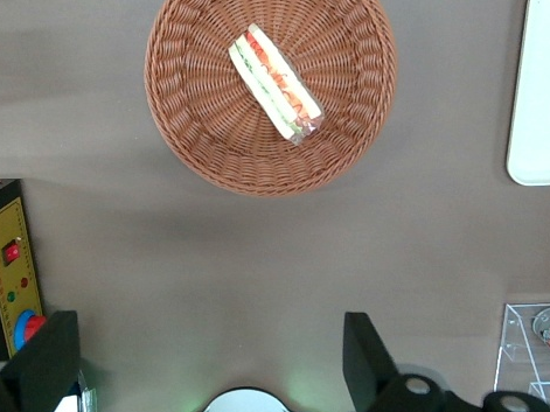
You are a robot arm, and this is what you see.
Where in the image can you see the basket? column 188, row 111
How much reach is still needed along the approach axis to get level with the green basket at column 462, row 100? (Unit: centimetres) I don't see a green basket.
